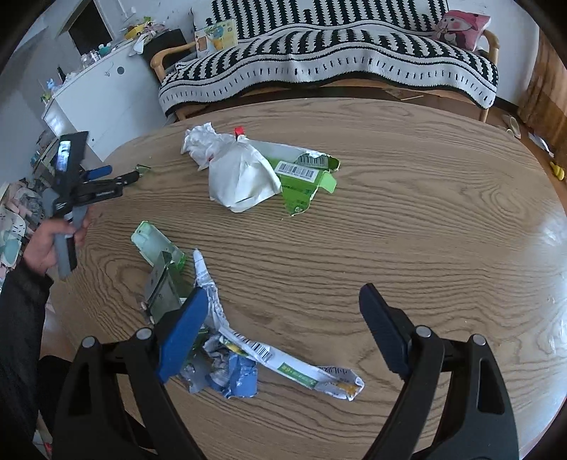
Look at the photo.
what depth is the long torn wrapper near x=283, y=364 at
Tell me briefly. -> The camera is 12.8cm from the long torn wrapper near x=283, y=364.
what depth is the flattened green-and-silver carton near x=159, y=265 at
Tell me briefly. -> The camera is 18.7cm from the flattened green-and-silver carton near x=159, y=265.
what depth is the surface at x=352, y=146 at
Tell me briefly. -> The camera is 25.6cm from the surface at x=352, y=146.
